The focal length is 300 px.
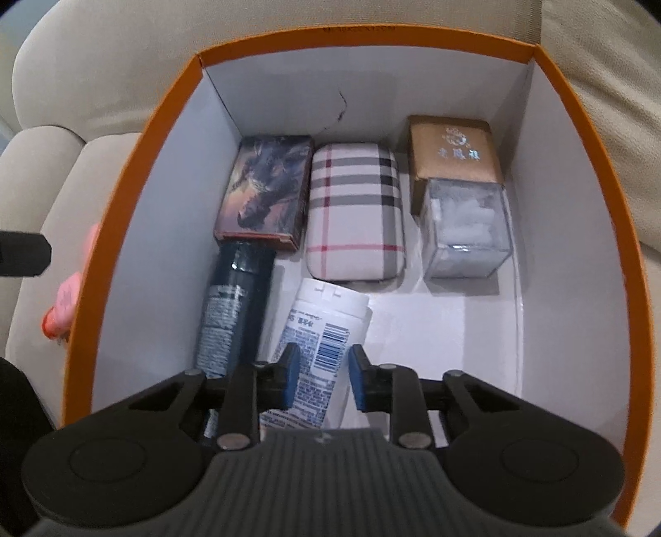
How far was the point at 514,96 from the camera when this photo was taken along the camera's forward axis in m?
0.145

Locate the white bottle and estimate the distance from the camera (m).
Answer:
[326, 331], 0.145 m

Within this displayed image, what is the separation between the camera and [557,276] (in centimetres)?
13.5

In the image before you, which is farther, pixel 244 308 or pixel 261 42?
pixel 244 308

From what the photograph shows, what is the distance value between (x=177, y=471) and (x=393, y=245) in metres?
0.170

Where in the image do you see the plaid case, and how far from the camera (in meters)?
[355, 207], 0.195 meters

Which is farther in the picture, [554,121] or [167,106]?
[167,106]

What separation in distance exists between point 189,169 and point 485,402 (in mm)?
191

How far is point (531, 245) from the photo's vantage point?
167 mm

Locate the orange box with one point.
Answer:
(599,174)

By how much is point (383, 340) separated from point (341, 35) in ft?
0.571

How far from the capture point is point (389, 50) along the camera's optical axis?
0.434 ft

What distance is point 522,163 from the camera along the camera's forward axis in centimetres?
16.7

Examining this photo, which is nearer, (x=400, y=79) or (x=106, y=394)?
(x=106, y=394)

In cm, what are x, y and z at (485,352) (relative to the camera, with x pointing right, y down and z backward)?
(9.8, 5.1, -16.4)

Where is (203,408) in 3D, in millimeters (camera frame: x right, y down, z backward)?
(-34, 39, -74)

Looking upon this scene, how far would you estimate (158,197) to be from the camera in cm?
14.7

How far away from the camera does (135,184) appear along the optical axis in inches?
5.11

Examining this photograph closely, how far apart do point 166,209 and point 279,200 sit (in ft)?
0.247

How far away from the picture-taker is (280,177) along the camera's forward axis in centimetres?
20.5
